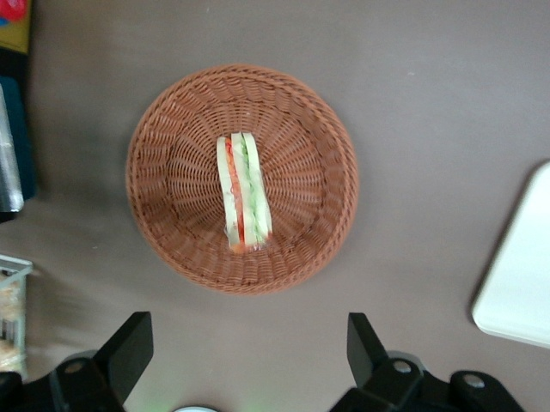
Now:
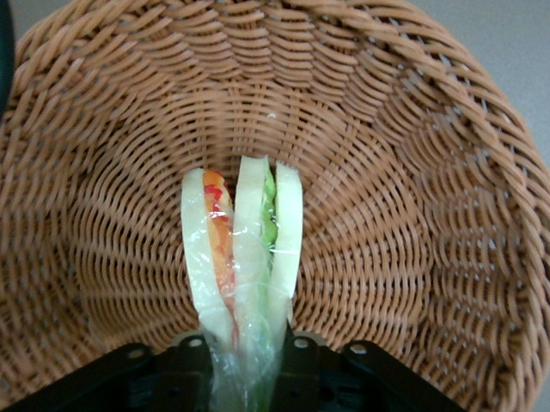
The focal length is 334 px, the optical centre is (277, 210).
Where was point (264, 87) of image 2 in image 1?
[243, 102]
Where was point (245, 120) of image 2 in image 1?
[237, 117]
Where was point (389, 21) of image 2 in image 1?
[282, 80]
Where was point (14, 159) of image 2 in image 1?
[150, 143]
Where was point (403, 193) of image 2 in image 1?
[305, 139]
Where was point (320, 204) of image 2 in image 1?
[271, 147]
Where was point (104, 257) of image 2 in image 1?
[184, 183]
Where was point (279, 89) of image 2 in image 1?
[249, 102]
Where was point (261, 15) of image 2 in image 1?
[238, 80]
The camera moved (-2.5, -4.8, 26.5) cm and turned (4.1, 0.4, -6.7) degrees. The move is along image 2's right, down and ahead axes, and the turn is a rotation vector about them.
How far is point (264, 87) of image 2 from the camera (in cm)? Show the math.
In image 1: (243, 102)
Lens distortion: small
Corrected for the turn = (243, 102) rotated by (-4.1, -0.4, 6.7) degrees = (253, 124)
Shift in y = 124 − 87 = 37 px
Pixels from centre = 124 − 210 = -86 px
Depth = (focal length × move down − pixels from centre × move ahead) / shift = (334 × (-4.8) − (-86) × 26.5) / 37 = (-1603.2 − (-2279)) / 37 = 675.8 / 37 = 18.3 cm
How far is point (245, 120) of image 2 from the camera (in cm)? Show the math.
In image 1: (237, 117)
Lens distortion: small
Corrected for the turn = (237, 117) rotated by (-4.1, -0.4, 6.7) degrees = (245, 138)
Shift in y = 138 − 120 = 18 px
Pixels from centre = 138 − 210 = -72 px
Depth = (focal length × move down − pixels from centre × move ahead) / shift = (334 × (-4.8) − (-72) × 26.5) / 18 = (-1603.2 − (-1908)) / 18 = 304.8 / 18 = 16.9 cm
